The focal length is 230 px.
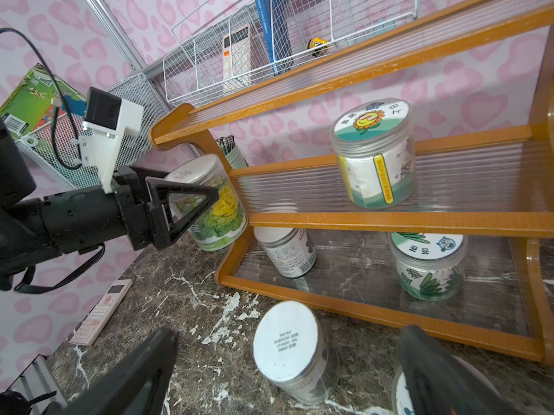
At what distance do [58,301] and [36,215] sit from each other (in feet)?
2.167

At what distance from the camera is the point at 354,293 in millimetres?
377

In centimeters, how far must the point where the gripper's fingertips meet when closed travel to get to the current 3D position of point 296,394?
23.6

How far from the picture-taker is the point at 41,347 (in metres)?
0.650

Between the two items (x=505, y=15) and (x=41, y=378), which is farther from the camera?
(x=41, y=378)

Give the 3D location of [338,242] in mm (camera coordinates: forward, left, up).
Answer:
(460, -124, -65)

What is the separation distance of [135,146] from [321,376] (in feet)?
2.425

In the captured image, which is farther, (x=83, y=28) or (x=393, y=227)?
(x=83, y=28)

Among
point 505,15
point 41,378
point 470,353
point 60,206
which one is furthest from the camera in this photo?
point 41,378

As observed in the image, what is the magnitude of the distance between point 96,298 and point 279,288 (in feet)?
2.164

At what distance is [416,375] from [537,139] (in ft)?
1.008

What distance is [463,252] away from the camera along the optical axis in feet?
0.838

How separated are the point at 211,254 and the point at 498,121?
712 millimetres

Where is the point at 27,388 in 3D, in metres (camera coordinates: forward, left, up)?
(0.568, 0.591, -0.401)

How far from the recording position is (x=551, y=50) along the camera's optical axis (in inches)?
8.15

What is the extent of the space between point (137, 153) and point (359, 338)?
0.739 meters

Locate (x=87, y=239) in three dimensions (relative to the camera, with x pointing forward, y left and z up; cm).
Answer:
(23.4, 18.6, -3.0)

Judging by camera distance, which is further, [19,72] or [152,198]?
[19,72]

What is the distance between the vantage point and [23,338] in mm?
624

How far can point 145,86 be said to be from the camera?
28.40 inches

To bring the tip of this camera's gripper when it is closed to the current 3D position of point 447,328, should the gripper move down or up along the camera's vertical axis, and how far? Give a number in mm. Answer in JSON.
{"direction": "down", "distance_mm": 87}

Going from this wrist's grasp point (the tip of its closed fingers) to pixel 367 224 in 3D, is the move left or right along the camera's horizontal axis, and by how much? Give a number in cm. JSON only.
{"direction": "right", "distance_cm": 10.0}

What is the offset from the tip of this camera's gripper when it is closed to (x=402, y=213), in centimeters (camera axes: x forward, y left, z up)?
(15.5, -13.4, 4.5)

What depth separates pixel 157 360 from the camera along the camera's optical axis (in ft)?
0.283

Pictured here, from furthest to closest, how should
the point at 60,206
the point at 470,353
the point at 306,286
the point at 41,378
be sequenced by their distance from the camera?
the point at 41,378
the point at 306,286
the point at 470,353
the point at 60,206

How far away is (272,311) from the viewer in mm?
307

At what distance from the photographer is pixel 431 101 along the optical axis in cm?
50.0
